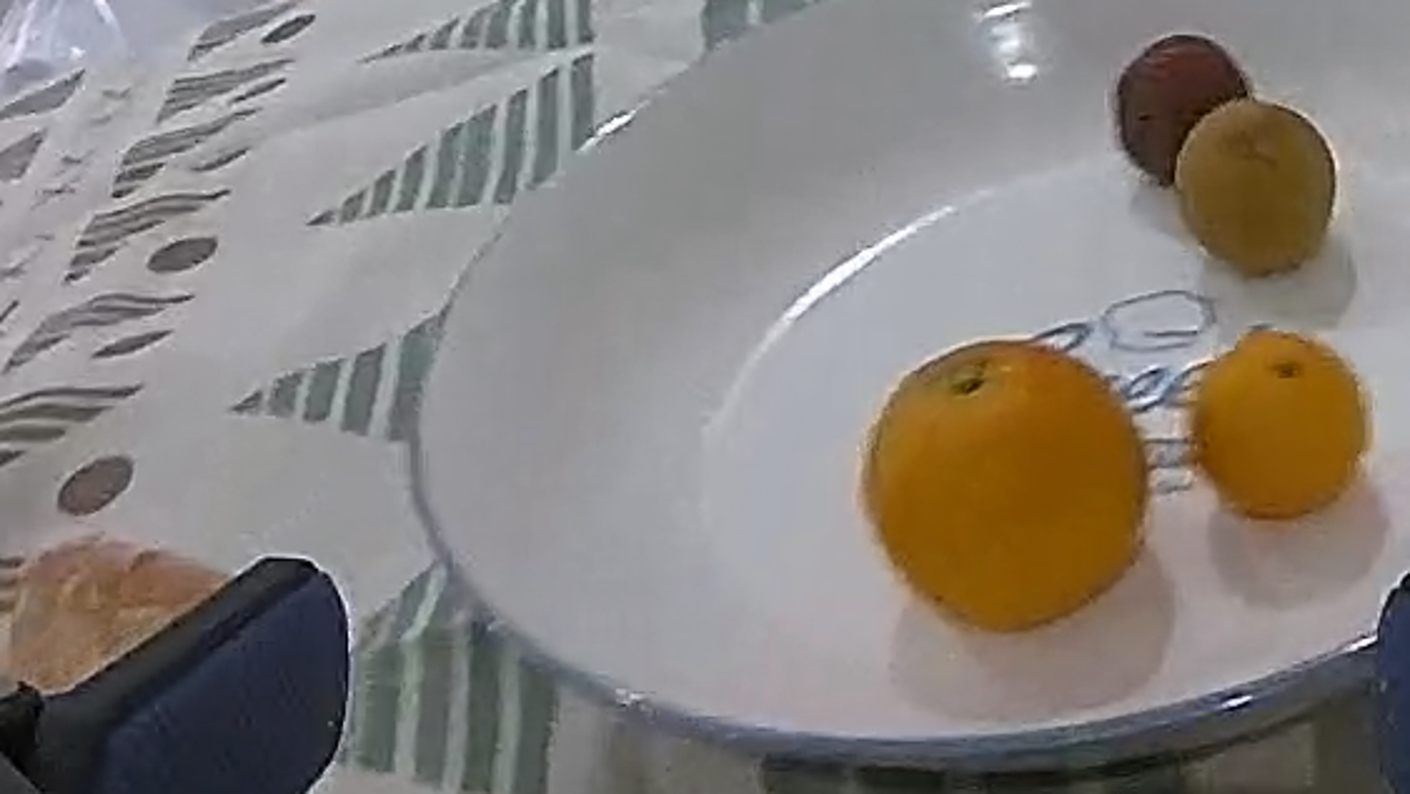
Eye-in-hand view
If the brown round fruit at (1263, 176) were pushed toward the right edge of the photo, would it get horizontally farther from the small orange at (998, 459)? Yes
Moving from the brown round fruit at (1263, 176) to the small orange at (998, 459), does the horizontal pixel coordinate increase? No
